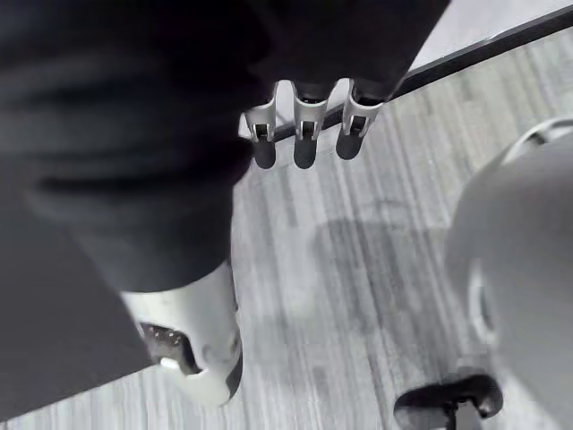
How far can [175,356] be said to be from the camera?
77 mm

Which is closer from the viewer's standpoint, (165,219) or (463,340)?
(165,219)

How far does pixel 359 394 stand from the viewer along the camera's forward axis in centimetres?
56.0

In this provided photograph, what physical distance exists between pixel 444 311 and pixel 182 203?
2.052 ft

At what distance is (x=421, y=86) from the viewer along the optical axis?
1.942 ft

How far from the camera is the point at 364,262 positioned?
589mm

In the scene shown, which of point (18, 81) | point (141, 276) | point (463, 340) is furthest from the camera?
point (463, 340)

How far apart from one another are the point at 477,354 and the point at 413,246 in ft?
0.773

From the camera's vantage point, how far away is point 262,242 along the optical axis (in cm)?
64.7

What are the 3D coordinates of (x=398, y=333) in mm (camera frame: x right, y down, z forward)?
(246, 223, 556)

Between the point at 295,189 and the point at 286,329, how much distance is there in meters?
0.322

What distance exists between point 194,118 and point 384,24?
50 millimetres

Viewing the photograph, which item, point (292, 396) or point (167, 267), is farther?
point (292, 396)

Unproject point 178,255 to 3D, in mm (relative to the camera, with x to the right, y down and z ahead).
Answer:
(-23, 7, 62)

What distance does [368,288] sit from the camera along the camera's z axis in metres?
0.581

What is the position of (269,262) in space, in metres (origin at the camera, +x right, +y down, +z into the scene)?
(-0.022, 0.087, 0.637)

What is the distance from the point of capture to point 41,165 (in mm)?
50

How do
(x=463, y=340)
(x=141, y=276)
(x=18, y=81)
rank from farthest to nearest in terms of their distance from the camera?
(x=463, y=340) → (x=141, y=276) → (x=18, y=81)

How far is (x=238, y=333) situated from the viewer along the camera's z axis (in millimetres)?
95

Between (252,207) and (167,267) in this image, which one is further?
(252,207)

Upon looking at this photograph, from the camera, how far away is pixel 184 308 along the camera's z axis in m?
0.069

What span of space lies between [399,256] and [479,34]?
18.67 inches

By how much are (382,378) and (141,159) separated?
0.645 m
